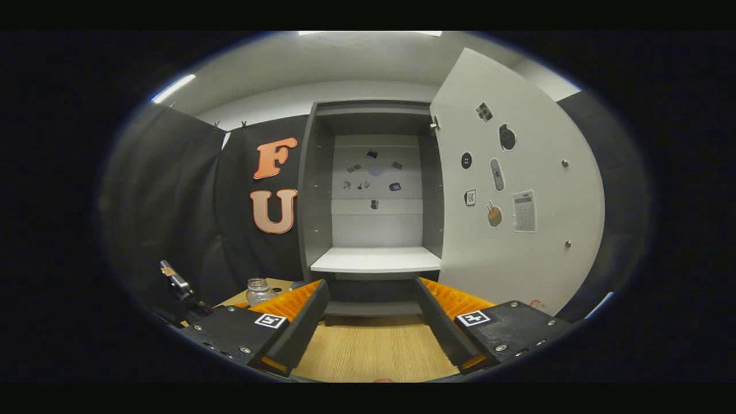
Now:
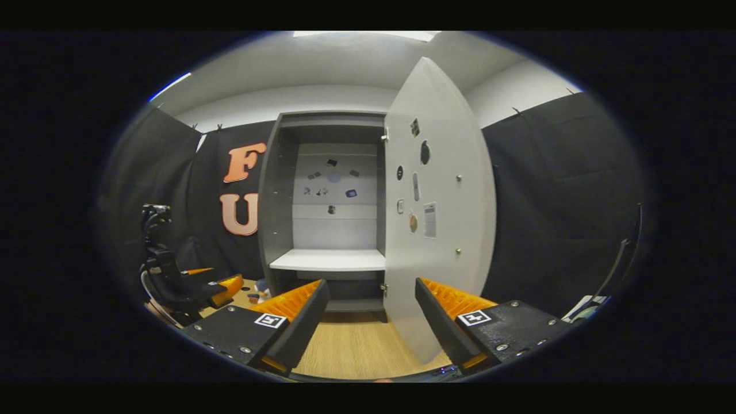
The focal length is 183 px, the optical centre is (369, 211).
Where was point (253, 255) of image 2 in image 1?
[288, 255]
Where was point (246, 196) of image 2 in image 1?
[279, 193]
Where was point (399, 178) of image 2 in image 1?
[466, 166]
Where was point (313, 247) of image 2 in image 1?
[355, 245]
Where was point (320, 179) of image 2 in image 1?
[360, 172]
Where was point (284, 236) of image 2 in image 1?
[324, 234]
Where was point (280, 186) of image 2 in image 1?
[320, 179]
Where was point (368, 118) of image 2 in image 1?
[410, 106]
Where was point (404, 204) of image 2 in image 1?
[477, 195]
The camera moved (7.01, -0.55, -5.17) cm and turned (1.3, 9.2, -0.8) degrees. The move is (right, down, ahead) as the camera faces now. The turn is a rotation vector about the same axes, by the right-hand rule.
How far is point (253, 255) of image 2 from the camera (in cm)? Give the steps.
Match in image 1: (288, 255)
Lens distortion: too large to triangulate
Estimated depth ~ 94.5 cm
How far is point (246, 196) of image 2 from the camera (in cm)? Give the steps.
Match in image 1: (279, 193)
Lens distortion: too large to triangulate
Estimated depth ~ 94.1 cm
